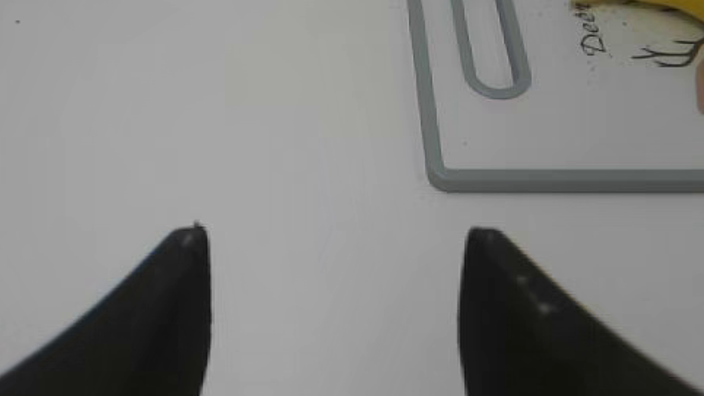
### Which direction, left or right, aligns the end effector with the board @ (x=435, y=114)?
right

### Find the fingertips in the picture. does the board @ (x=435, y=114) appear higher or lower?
higher

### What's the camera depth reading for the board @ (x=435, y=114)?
about 413 mm

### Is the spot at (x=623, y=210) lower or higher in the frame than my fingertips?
higher

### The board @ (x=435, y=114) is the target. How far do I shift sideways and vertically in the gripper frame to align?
right 61 mm / down 84 mm

